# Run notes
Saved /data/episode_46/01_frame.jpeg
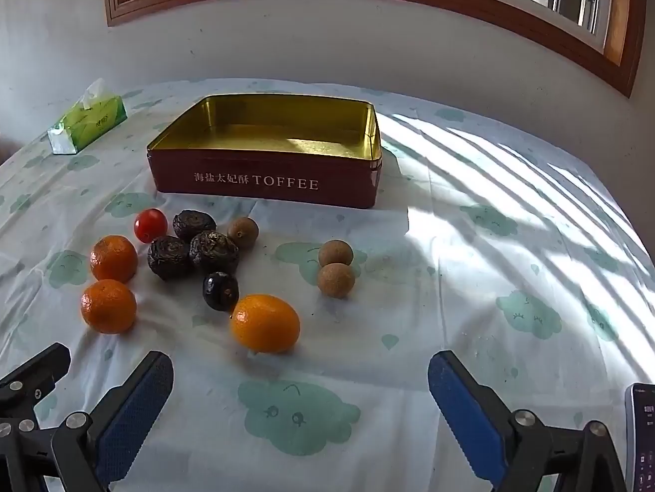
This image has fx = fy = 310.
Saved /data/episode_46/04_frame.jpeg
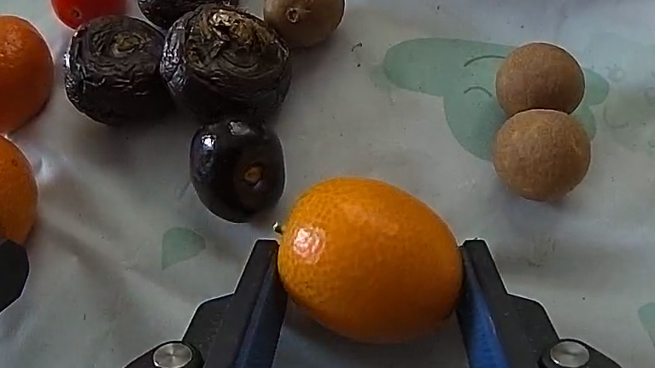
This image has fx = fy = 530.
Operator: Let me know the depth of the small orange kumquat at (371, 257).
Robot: 9.8 cm
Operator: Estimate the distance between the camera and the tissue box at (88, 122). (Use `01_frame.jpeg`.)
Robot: 38.3 cm
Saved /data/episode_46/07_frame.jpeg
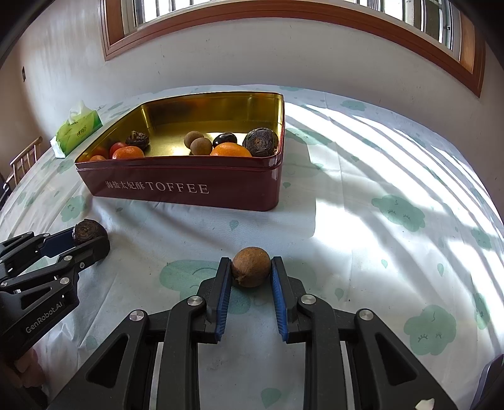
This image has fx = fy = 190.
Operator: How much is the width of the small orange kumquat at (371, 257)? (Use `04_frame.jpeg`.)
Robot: 4.0 cm
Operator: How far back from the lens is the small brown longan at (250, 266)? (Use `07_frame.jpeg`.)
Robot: 10.7 cm
